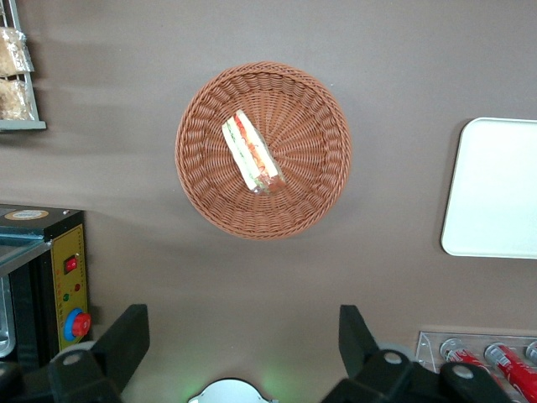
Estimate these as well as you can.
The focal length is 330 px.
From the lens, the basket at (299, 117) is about 57 centimeters away.
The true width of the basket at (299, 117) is 29 centimeters.
